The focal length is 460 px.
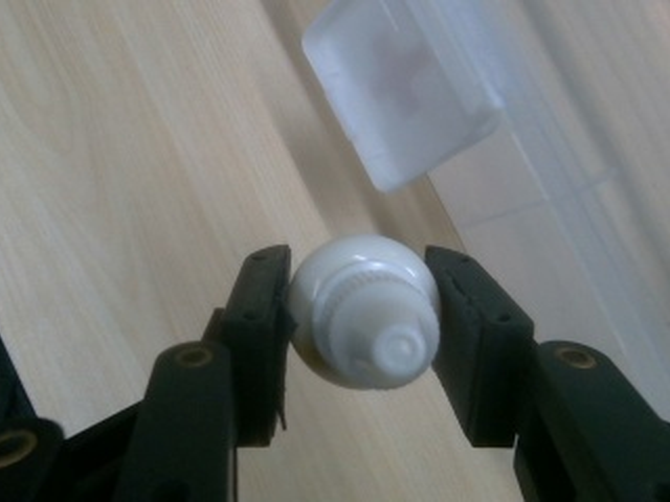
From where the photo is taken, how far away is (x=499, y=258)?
0.228 metres

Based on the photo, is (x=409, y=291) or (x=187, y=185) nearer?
(x=409, y=291)

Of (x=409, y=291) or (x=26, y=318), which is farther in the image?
(x=26, y=318)

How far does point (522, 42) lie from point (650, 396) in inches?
7.44

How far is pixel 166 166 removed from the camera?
8.48 inches

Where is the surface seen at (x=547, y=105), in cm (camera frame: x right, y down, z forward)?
(10.7, -7.4, 23.5)

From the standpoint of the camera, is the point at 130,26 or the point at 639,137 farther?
the point at 639,137

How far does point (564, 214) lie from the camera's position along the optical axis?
0.233 meters

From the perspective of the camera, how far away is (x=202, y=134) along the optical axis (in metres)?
0.218

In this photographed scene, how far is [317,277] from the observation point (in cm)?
8.5

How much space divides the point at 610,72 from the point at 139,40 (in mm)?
239

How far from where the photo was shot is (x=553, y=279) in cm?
23.1

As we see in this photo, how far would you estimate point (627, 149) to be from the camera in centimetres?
23.8

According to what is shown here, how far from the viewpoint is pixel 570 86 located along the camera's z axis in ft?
0.777

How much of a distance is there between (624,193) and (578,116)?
0.046 meters

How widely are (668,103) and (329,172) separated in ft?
0.589

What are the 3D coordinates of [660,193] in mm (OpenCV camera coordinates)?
(166, -29, 238)
